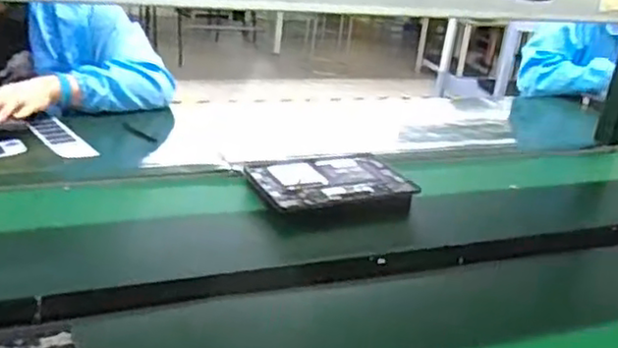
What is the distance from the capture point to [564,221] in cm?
164.6

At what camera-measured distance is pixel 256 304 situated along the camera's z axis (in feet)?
2.795

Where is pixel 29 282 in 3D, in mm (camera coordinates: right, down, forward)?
(-476, 188, 1152)

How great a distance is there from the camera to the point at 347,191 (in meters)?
1.089

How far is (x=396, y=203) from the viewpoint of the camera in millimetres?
1103

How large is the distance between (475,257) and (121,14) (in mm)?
870

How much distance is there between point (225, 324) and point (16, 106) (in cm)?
64.4

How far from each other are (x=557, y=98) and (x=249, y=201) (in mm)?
1194

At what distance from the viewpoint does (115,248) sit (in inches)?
47.53

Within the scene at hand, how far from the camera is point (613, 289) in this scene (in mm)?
1388

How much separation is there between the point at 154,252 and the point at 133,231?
53 millimetres

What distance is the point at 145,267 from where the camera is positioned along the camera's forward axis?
1215 mm

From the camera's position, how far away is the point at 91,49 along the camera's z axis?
55.15 inches

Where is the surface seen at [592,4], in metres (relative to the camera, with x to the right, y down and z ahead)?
(0.190, -0.112, 0.459)

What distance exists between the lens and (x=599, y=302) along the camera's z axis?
139.9 centimetres

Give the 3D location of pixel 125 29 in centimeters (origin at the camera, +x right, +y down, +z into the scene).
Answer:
(-37.3, -29.0, 140.8)
